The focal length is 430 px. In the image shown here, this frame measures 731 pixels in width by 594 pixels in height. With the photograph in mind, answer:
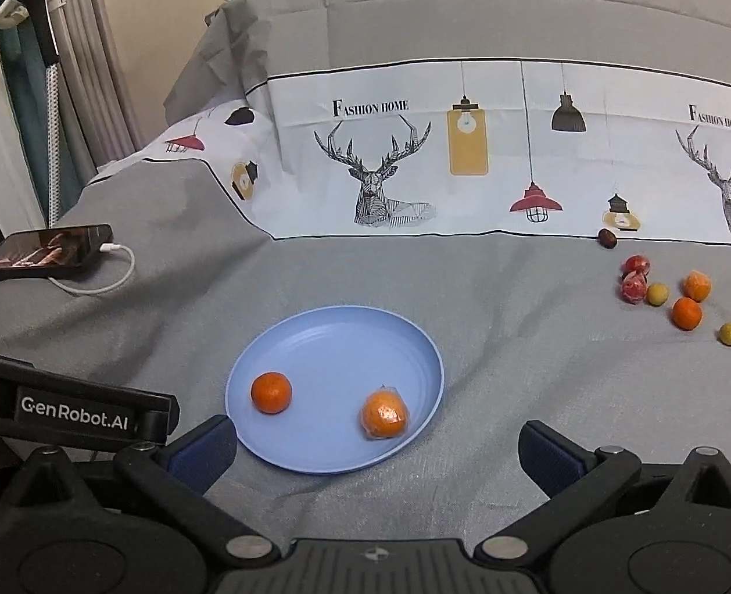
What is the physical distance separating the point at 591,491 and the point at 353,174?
2.262ft

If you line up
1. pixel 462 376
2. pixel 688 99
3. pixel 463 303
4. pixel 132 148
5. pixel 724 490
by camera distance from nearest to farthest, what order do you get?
pixel 724 490 < pixel 462 376 < pixel 463 303 < pixel 688 99 < pixel 132 148

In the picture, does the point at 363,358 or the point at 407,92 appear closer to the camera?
the point at 363,358

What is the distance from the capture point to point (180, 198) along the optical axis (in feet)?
1.678

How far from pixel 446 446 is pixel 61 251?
41.6 cm

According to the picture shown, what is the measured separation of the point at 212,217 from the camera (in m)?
0.563

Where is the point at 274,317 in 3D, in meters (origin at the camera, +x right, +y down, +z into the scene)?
(-0.108, 0.023, 0.509)

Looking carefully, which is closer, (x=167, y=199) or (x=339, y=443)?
(x=339, y=443)

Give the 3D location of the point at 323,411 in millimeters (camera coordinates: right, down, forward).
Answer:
(-39, 104, 387)

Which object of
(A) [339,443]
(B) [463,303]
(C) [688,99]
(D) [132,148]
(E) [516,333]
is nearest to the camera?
(A) [339,443]

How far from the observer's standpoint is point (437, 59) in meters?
0.641

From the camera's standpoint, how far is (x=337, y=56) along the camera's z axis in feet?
2.200

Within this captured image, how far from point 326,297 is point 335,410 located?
179 millimetres

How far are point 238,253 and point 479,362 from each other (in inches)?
14.15

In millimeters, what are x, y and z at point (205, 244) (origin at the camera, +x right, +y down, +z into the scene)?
(-203, -68, 527)

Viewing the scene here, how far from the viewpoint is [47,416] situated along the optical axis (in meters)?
0.098

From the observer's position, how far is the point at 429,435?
13.76 inches

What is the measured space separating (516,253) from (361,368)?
0.906 feet

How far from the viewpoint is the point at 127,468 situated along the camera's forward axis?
2.97 inches

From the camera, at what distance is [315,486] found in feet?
1.047

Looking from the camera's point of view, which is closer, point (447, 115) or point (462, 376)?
point (462, 376)

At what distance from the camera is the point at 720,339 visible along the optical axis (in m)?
0.373

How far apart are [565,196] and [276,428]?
53.6 centimetres
